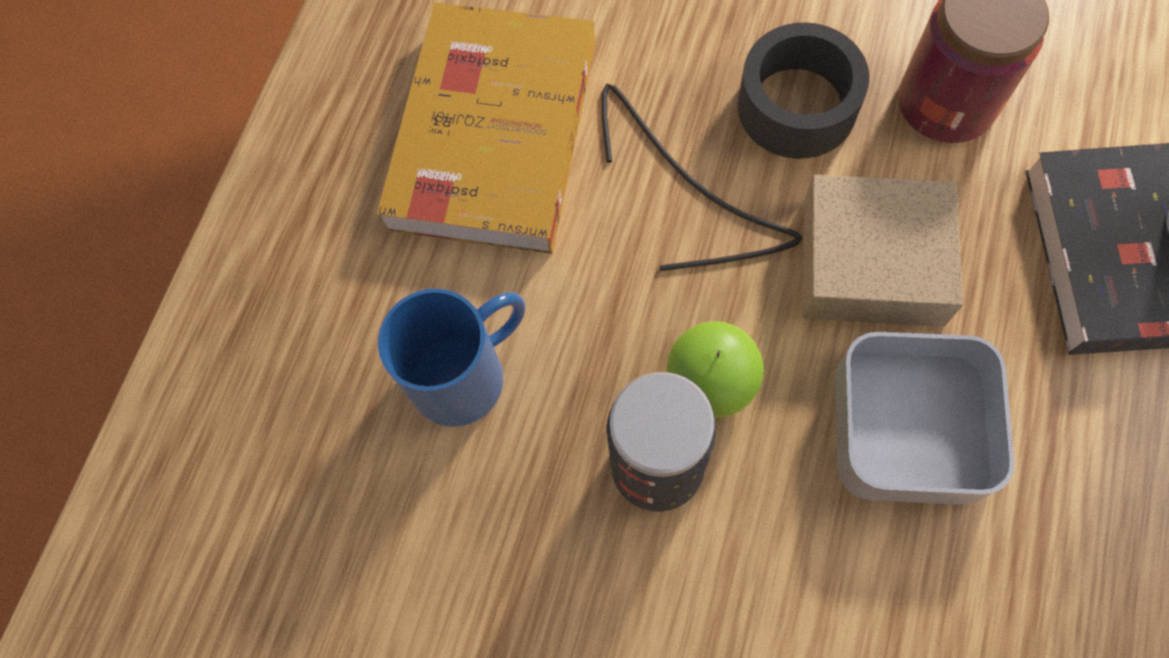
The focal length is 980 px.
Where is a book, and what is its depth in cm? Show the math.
Position in the image: (489, 128)
Edge pixels: (405, 108), (575, 142)
Size in pixels = √((575 - 405)² + (142 - 108)²) = 173 px
Real size ≈ 14.8 cm
Distance = focal length × real size / size in pixels = 980 × 14.8 / 173 = 83.8 cm
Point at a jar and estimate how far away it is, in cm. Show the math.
Position in the image: (659, 440)
Edge pixels: (607, 441), (714, 441)
Size in pixels = 714 - 607 = 107 px
Real size ≈ 6.7 cm
Distance = focal length × real size / size in pixels = 980 × 6.7 / 107 = 61.4 cm
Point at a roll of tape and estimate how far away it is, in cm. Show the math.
Position in the image: (816, 58)
Edge pixels: (779, 155), (823, 24)
Size in pixels = √((823 - 779)² + (155 - 24)²) = 138 px
Real size ≈ 11.4 cm
Distance = focal length × real size / size in pixels = 980 × 11.4 / 138 = 81.0 cm
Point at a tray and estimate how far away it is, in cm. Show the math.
Position in the image: (922, 419)
Edge pixels: (836, 418), (1009, 418)
Size in pixels = 1009 - 836 = 173 px
Real size ≈ 12.3 cm
Distance = focal length × real size / size in pixels = 980 × 12.3 / 173 = 69.7 cm
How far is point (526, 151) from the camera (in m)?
0.809
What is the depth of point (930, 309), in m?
0.740
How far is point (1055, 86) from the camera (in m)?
0.841
